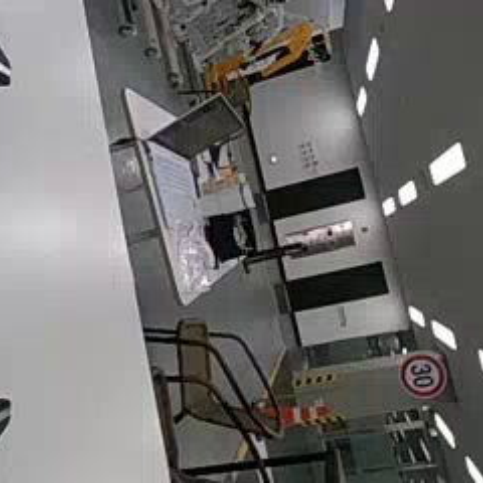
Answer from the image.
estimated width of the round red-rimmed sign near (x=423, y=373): 43cm
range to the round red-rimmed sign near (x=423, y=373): 436cm
